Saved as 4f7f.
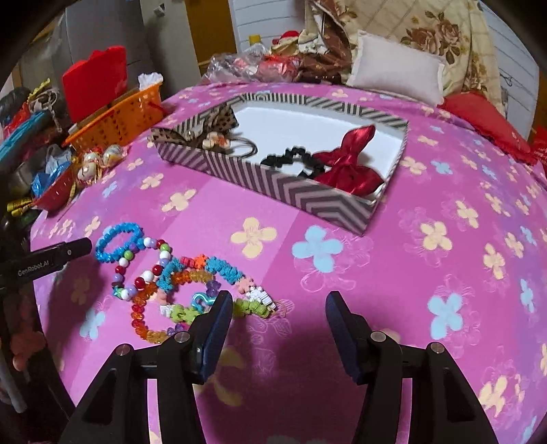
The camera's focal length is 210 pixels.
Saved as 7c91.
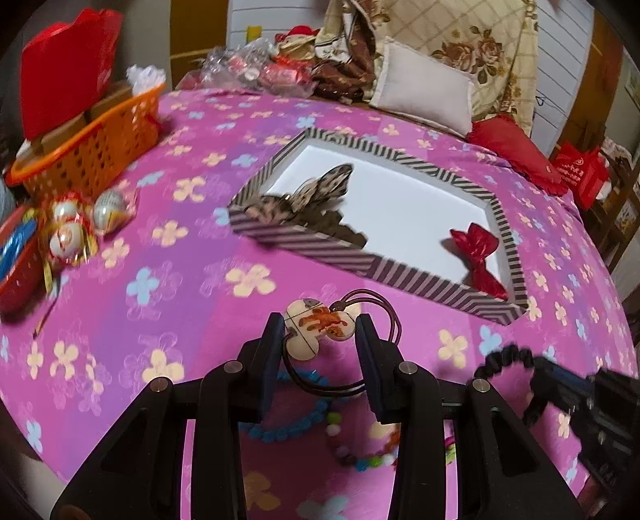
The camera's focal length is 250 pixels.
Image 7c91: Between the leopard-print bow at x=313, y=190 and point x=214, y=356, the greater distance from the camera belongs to the leopard-print bow at x=313, y=190.
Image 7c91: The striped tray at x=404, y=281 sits 22.1 cm from the camera.
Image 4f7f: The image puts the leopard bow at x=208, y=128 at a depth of 27.2 cm.
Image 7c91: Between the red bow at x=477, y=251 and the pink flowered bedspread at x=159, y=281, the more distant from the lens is the red bow.
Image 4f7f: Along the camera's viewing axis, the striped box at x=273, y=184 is 17.9 cm out.
